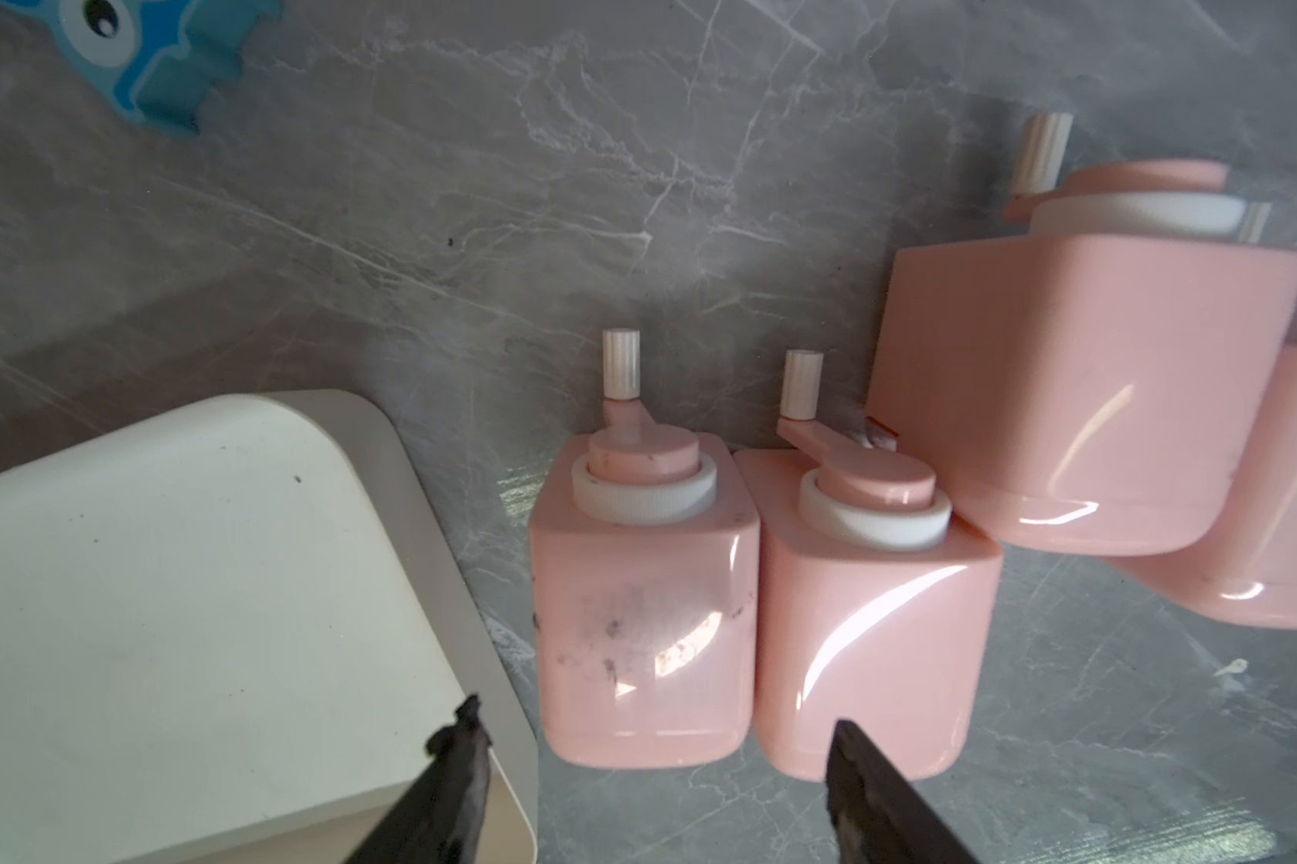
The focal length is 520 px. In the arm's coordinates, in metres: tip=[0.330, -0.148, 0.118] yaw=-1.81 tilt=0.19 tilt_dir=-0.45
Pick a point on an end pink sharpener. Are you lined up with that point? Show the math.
End pink sharpener: at (1078, 345)
Going straight down, the gripper lands at: (660, 661)
Error right in the image ≈ 0.083 m
Error up in the image ≈ 0.065 m
Image right, in the arm's axes = (cos(yaw), sin(yaw)) = (cos(-1.81), sin(-1.81)) = (-0.237, -0.972)
Image up, in the arm's axes = (-sin(yaw), cos(yaw)) = (0.972, -0.237)
Move = error right * image right + error up * image up = 0.083 * (-0.237, -0.972) + 0.065 * (0.972, -0.237) = (0.044, -0.096) m
Goal = tip + move = (0.330, -0.148) + (0.044, -0.096) = (0.374, -0.244) m
Distance to move = sqrt(0.044^2 + (-0.096)^2) = 0.106 m
Lined up (within 0.02 m)? 0.106 >= 0.02, so no
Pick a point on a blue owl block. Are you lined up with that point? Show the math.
Blue owl block: at (151, 49)
Going straight down, the gripper lands at: (660, 661)
Error right in the image ≈ -0.127 m
Error up in the image ≈ 0.133 m
Image right, in the arm's axes = (cos(yaw), sin(yaw)) = (cos(-1.81), sin(-1.81)) = (-0.237, -0.972)
Image up, in the arm's axes = (-sin(yaw), cos(yaw)) = (0.972, -0.237)
Move = error right * image right + error up * image up = -0.127 * (-0.237, -0.972) + 0.133 * (0.972, -0.237) = (0.159, 0.092) m
Goal = tip + move = (0.330, -0.148) + (0.159, 0.092) = (0.489, -0.056) m
Distance to move = sqrt(0.159^2 + 0.092^2) = 0.184 m
Lined up (within 0.02 m)? 0.184 >= 0.02, so no
